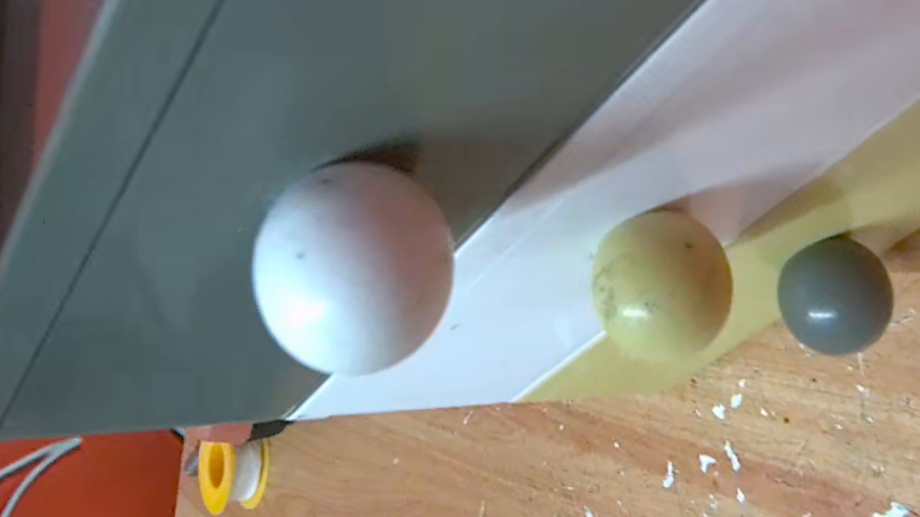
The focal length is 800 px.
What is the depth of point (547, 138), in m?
0.13
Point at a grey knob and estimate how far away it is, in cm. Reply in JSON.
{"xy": [836, 297], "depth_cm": 20.3}
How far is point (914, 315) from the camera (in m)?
0.23
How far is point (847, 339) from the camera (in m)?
0.20
